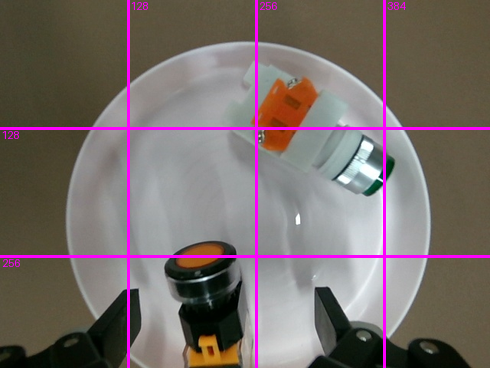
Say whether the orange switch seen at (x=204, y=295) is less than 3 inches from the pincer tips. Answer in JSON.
{"result": true}
